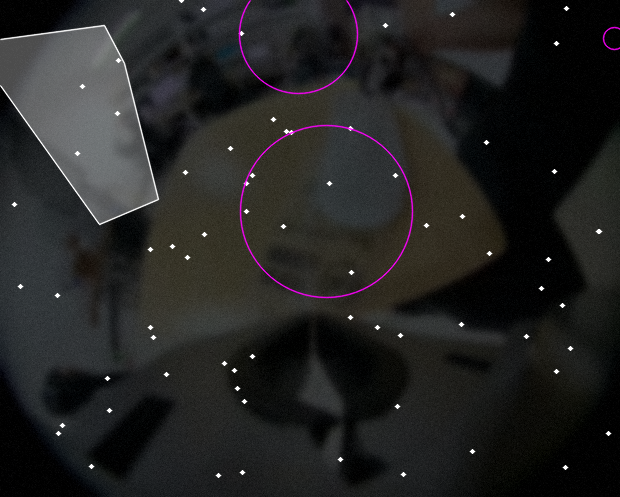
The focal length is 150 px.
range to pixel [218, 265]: 163 mm.
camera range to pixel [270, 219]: 173 mm.
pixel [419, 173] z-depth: 163 mm.
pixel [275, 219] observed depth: 171 mm.
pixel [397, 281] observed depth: 130 mm.
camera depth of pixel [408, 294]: 132 mm.
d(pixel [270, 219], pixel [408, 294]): 178 mm.
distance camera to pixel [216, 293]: 151 mm.
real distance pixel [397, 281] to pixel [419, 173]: 152 mm.
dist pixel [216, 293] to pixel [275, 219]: 115 mm.
